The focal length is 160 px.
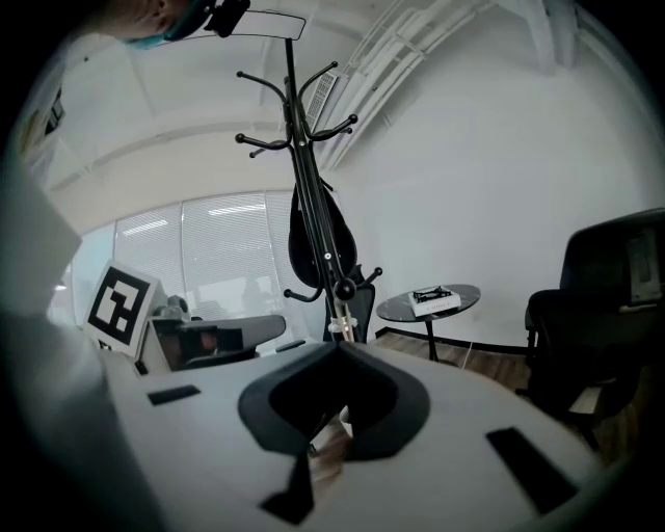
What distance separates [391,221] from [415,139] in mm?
981

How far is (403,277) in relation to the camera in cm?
183.8

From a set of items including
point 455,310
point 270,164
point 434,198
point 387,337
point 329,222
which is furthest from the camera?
point 387,337

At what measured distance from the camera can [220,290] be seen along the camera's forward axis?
1476mm

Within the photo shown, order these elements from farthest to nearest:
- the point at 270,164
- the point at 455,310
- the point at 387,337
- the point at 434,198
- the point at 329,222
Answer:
1. the point at 387,337
2. the point at 270,164
3. the point at 434,198
4. the point at 455,310
5. the point at 329,222

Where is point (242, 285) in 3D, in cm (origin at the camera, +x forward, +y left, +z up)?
(158.5, 104.5, -23.4)

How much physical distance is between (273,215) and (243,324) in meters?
1.96

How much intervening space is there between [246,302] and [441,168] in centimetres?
239.8

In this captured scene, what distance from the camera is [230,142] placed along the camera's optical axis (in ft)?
5.44

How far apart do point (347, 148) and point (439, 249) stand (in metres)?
1.76

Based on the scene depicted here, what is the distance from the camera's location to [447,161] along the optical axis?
3.561 feet

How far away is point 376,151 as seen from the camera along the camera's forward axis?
181.7 cm

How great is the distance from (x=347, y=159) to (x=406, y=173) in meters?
1.16

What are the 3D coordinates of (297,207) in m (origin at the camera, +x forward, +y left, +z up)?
(0.361, 0.094, 0.138)

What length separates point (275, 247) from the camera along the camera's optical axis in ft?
5.89

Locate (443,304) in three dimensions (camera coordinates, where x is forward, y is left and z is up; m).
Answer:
(0.734, -0.572, -0.219)

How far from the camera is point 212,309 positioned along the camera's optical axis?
4.622 feet

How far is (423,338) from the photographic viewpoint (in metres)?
1.76

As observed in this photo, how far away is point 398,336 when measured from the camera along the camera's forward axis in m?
2.12

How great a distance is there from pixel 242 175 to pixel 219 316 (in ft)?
5.77

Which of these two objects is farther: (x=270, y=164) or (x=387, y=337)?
(x=387, y=337)

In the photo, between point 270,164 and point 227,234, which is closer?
point 227,234
